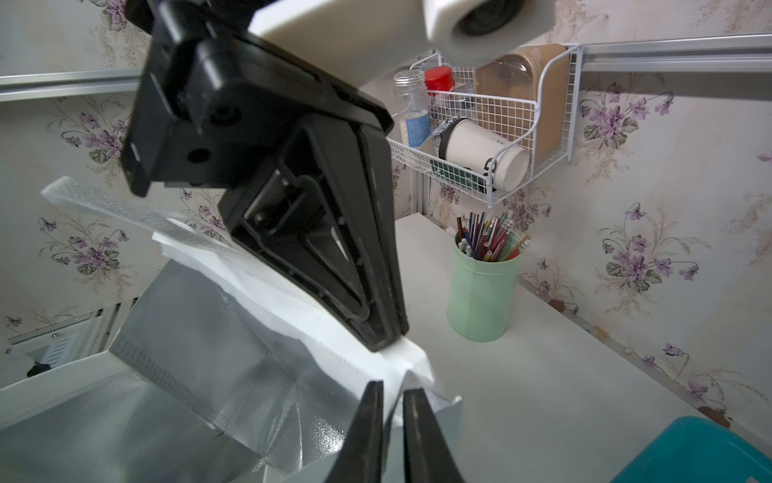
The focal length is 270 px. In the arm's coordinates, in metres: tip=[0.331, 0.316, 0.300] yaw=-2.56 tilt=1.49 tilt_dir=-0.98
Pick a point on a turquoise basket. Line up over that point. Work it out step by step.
Turquoise basket: pixel (698, 451)
Going straight down, the gripper lands at: (390, 403)
Offset right in the picture ≈ 0.276 m
Offset up in the picture ≈ 0.066 m, ignoring height (the point only appears below the landing spot because of the viewpoint)
Picture right, in the arm's axes = (cos(yaw), sin(yaw)) = (cos(-2.56), sin(-2.56)) = (-0.836, -0.549)
Picture up, in the arm's axes = (-sin(yaw), cos(yaw)) = (0.549, -0.836)
Move = offset right * picture right + offset up * picture up = 0.276 * (-0.836, -0.549) + 0.066 * (0.549, -0.836) = (-0.195, -0.207) m
Target = tip + move = (0.331, 0.316) + (-0.195, -0.207) = (0.136, 0.109) m
Length of the move = sqrt((-0.195)^2 + (-0.207)^2) = 0.284 m
Lined up to begin with (within 0.02 m)? 0.284 >= 0.02, so no
